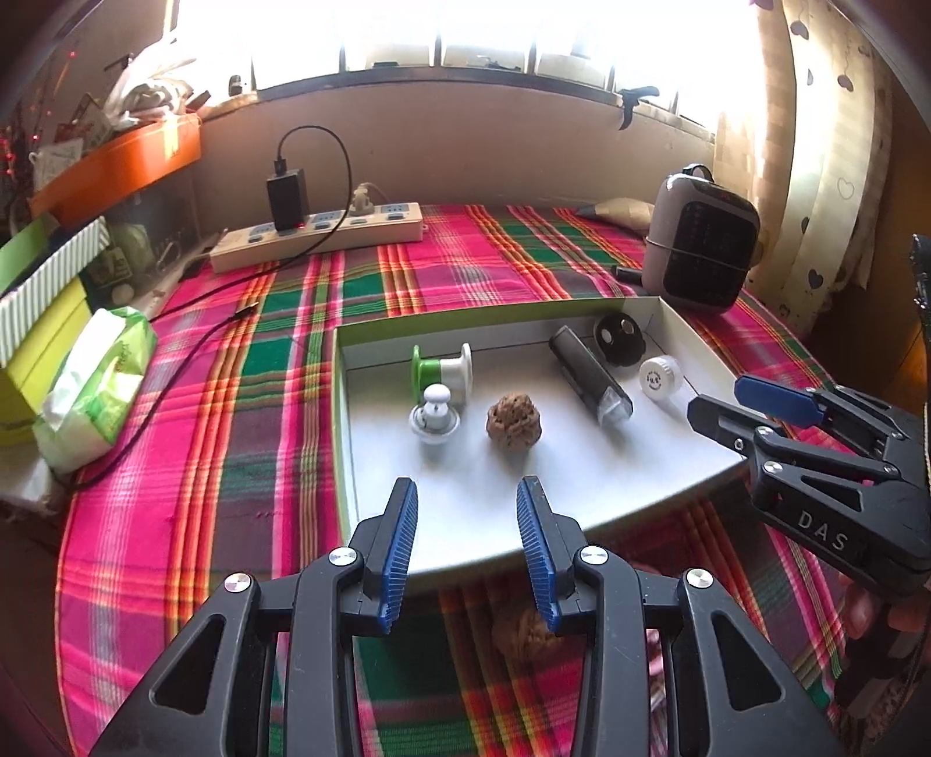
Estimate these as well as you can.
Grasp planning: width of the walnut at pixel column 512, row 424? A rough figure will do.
around 26 mm
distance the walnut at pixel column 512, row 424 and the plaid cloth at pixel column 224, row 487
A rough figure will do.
around 157 mm
